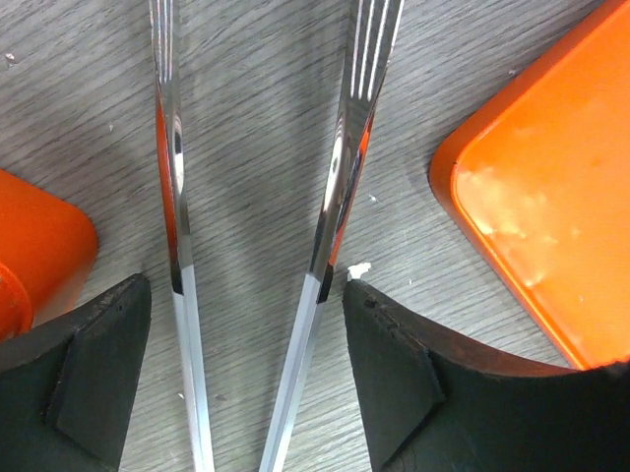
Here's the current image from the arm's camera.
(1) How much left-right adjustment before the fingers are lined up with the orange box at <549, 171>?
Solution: From here, 100 mm right.
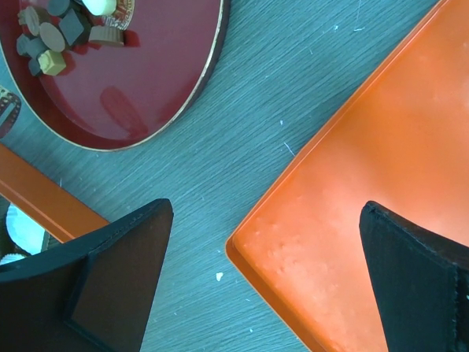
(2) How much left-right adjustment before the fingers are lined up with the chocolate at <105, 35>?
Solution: From here, 154 mm left.
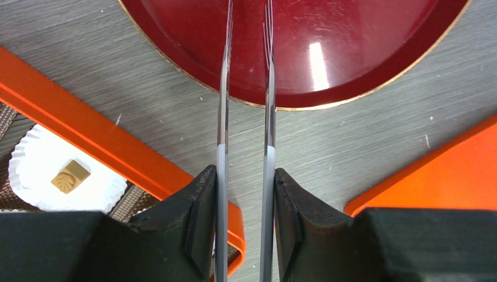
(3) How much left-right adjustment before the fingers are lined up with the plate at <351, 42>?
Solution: From here, 94 mm right.
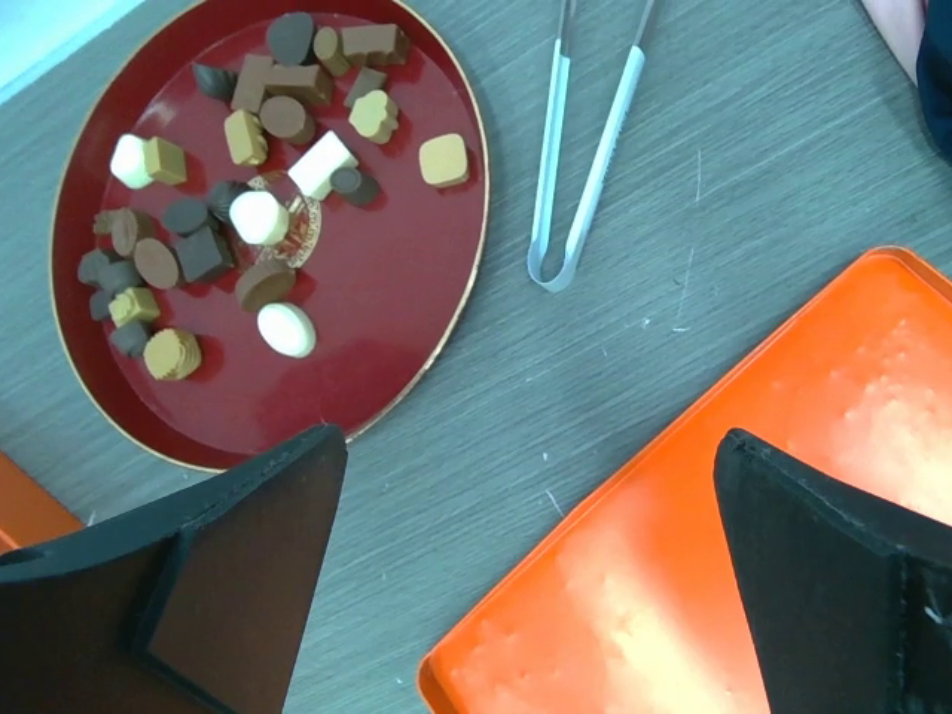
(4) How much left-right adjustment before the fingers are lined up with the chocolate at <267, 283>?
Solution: From here, 152 mm left.
